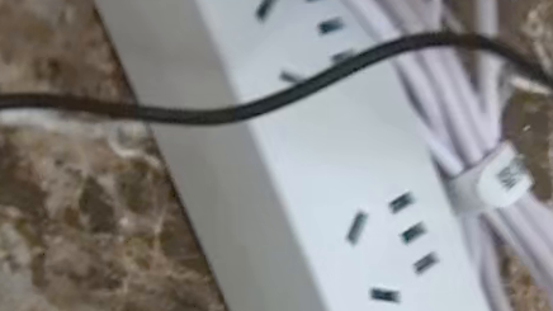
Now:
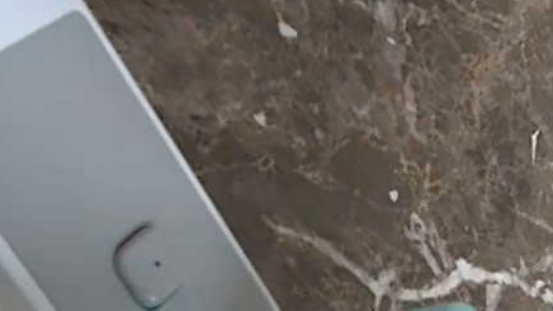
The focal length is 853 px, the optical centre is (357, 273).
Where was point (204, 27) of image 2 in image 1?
out of view
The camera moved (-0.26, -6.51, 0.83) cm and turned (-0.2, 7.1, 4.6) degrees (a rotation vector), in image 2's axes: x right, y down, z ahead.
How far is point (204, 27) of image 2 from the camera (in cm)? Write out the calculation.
In image 1: out of view, so can't triangulate
Depth by eye ≈ 21.9 cm
